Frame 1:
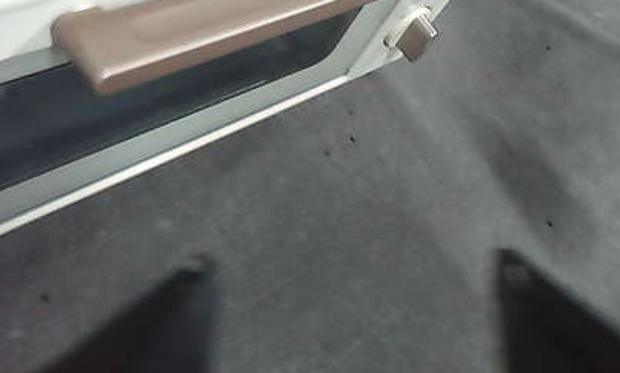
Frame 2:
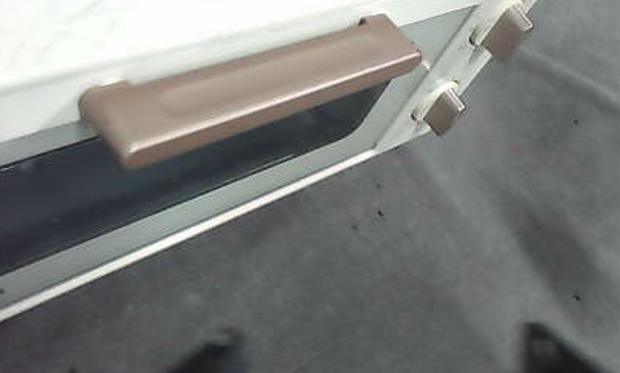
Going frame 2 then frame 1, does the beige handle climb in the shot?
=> yes
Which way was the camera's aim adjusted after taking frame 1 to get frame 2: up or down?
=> up
